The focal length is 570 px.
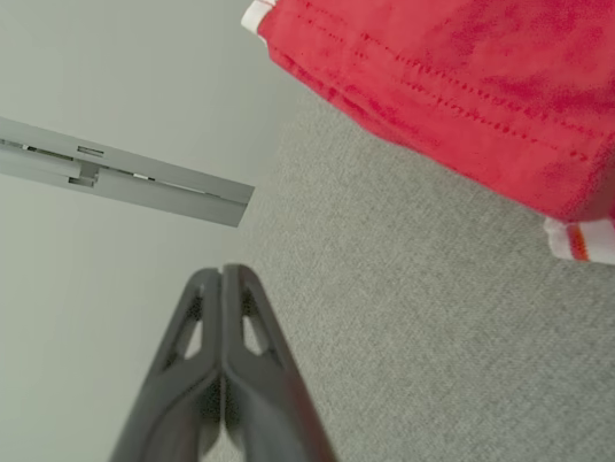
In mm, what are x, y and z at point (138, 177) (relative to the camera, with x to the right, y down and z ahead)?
(-240, -77, 787)

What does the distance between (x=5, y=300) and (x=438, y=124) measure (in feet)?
2.827

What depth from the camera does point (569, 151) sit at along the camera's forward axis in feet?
0.395

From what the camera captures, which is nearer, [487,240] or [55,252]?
[487,240]

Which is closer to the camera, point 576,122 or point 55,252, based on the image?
point 576,122

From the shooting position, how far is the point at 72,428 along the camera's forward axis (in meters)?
0.997

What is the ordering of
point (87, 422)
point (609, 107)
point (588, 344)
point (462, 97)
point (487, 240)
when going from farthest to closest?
1. point (87, 422)
2. point (487, 240)
3. point (588, 344)
4. point (462, 97)
5. point (609, 107)

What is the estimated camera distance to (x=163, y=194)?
0.809m

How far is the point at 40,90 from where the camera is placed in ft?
2.243

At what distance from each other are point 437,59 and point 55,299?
839 mm

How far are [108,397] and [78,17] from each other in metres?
0.655

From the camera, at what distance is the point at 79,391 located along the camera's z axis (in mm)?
955

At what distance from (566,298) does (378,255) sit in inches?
3.66

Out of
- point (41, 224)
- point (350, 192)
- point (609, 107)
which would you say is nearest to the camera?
point (609, 107)

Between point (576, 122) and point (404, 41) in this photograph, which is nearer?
point (576, 122)

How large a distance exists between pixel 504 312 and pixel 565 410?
3.6 cm

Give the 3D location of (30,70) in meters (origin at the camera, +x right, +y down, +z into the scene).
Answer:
(-0.347, -0.204, 0.668)

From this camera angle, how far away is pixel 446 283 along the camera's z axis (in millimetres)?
220

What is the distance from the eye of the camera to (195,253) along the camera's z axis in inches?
34.00

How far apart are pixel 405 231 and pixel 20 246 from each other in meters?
0.715

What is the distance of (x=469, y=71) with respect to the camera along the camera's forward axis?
14.1 centimetres

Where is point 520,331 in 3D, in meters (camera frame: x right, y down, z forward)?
(0.065, 0.031, 0.188)

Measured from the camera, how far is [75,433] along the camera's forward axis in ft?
3.294
